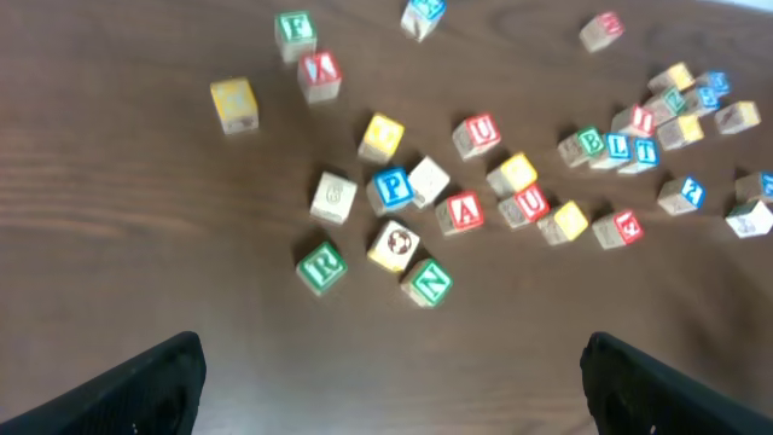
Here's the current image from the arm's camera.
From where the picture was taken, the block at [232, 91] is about 12 in away.
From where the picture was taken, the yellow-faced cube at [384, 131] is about 14 in away.
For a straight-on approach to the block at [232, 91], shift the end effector 5 in to the left and 1 in up.
